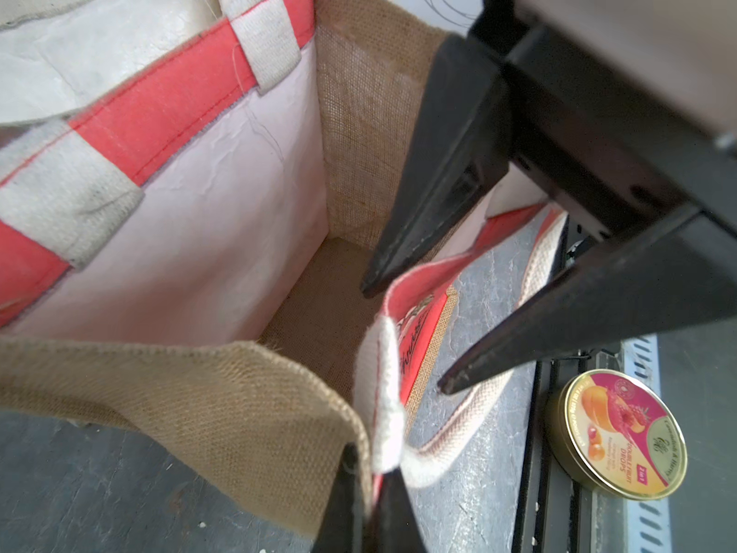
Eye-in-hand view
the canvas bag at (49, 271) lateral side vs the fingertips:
left
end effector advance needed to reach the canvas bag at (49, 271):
3.1 centimetres
